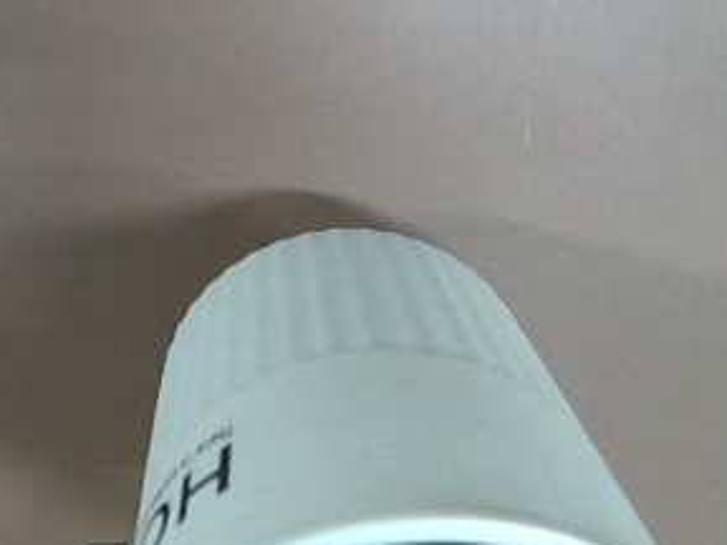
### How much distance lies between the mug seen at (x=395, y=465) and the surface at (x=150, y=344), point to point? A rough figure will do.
Approximately 130 mm.

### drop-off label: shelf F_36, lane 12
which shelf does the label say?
F_36

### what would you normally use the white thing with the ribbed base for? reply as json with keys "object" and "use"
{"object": "cup", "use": "holding drinks"}

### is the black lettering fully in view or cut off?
cut off by the bottom edge

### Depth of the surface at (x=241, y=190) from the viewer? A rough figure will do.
Approximately 226 mm.

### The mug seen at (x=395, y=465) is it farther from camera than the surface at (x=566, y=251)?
No.

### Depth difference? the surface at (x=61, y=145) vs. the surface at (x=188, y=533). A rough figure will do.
Approximately 95 mm.

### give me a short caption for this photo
close-up of a ribbed white cup on a brown surface

